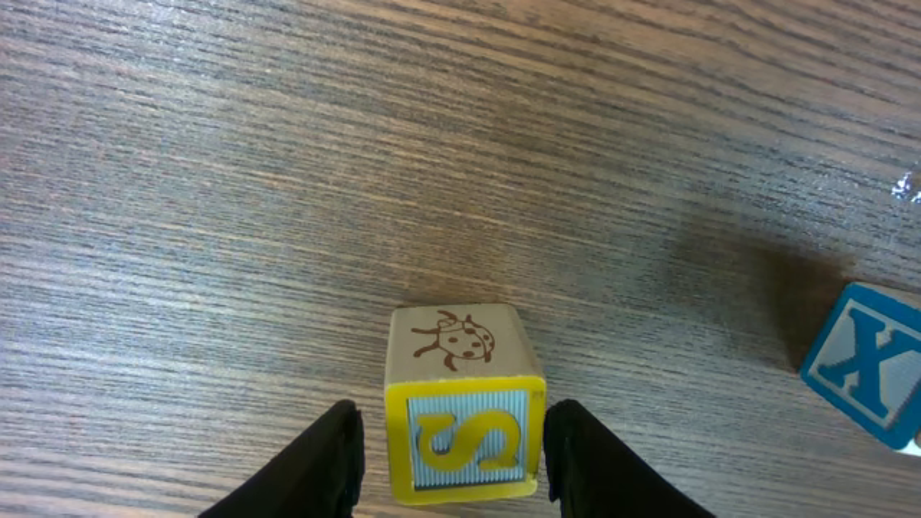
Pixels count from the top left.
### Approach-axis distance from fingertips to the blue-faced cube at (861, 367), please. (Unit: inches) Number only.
0.8

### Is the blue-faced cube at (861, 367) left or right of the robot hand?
right

